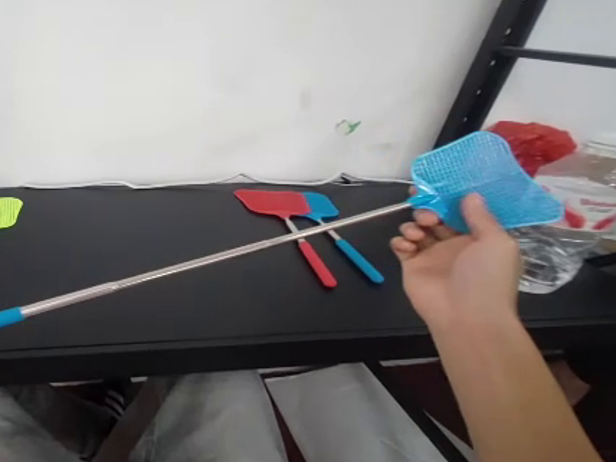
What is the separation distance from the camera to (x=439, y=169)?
0.44 m

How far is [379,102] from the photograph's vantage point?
824mm

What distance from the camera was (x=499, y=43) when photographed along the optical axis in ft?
2.62

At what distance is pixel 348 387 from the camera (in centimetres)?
126.6

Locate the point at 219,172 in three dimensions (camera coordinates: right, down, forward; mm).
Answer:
(-140, -128, 777)

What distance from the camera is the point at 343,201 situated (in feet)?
2.96

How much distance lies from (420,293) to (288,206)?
1.124ft

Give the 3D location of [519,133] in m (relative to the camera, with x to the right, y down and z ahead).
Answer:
(0.320, -0.224, 0.926)

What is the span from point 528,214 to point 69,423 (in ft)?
2.70

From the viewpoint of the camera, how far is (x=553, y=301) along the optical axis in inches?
30.40

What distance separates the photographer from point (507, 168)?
467 mm

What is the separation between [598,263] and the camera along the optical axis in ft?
2.56

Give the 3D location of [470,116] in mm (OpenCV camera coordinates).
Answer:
(246, -257, 883)

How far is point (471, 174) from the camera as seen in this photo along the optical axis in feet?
1.48
